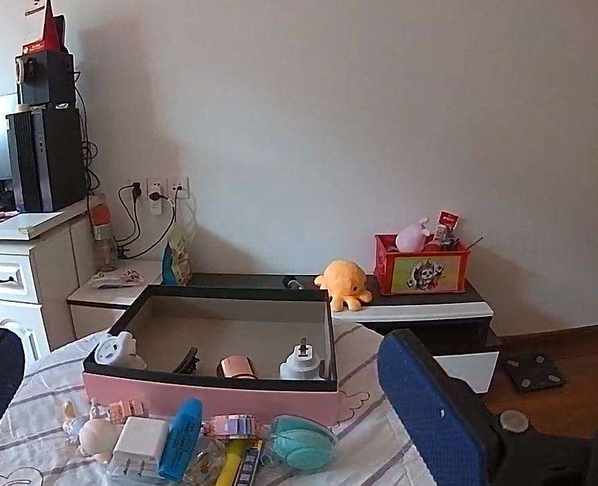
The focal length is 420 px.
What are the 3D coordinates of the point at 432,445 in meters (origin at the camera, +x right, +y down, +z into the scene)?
(0.033, 0.046, 0.087)

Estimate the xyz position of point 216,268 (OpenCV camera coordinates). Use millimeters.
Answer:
(-326, 103, 1672)

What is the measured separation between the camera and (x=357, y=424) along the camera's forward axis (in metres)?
0.425

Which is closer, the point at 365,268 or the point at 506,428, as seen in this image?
the point at 506,428

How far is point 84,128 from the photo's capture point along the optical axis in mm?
1504

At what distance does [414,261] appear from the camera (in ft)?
4.759

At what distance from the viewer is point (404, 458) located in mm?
370

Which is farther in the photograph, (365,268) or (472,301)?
(365,268)

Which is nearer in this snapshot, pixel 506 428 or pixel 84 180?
pixel 506 428

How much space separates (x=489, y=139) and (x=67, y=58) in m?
1.665

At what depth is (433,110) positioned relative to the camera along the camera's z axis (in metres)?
1.518

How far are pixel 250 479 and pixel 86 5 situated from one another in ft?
5.803

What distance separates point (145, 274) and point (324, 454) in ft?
4.240

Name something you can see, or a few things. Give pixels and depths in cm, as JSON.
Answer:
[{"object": "box", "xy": [206, 390], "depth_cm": 41.2}, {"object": "charger", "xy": [141, 440], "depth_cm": 31.6}]

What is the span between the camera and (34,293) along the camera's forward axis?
3.705 ft

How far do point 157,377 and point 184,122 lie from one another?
1.290 meters

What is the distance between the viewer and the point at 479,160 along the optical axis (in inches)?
61.74

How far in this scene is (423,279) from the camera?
1.468 meters
